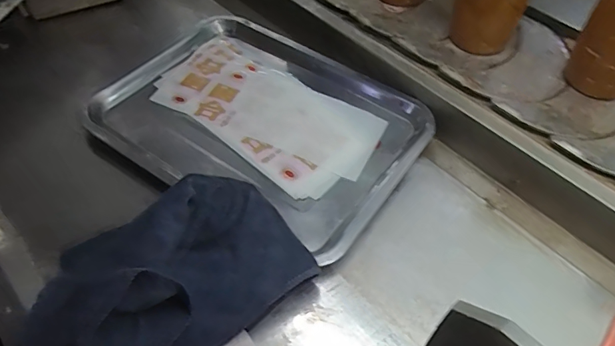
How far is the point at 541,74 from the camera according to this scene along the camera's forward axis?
1.830ft

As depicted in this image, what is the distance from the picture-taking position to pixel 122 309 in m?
0.325

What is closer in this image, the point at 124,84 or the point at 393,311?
the point at 393,311

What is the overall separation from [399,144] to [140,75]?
1.082 feet

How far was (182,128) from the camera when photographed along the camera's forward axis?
0.538 metres

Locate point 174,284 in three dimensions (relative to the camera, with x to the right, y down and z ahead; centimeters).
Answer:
(-10.1, 8.5, 35.1)

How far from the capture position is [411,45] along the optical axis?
1.902ft

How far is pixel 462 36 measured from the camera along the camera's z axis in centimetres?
58.4

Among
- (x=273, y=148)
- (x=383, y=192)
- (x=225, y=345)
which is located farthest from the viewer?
(x=273, y=148)

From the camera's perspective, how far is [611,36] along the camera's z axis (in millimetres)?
475

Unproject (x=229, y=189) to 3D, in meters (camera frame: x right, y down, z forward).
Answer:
(-0.070, 0.015, 0.409)

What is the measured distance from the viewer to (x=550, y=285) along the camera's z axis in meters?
0.417

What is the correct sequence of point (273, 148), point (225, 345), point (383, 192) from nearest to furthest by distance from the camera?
point (225, 345) < point (383, 192) < point (273, 148)

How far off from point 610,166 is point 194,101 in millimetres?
470

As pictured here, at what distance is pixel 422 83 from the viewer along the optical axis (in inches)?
21.82

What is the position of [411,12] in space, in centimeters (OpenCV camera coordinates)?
(15.0, -23.0, 64.5)

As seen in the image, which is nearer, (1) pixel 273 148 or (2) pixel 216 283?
(2) pixel 216 283

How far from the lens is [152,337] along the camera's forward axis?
0.342 meters

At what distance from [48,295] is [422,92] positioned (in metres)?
0.441

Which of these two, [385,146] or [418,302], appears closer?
[418,302]

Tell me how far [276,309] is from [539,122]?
350mm

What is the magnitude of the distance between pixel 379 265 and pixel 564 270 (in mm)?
176

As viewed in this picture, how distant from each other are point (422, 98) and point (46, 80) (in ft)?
1.681
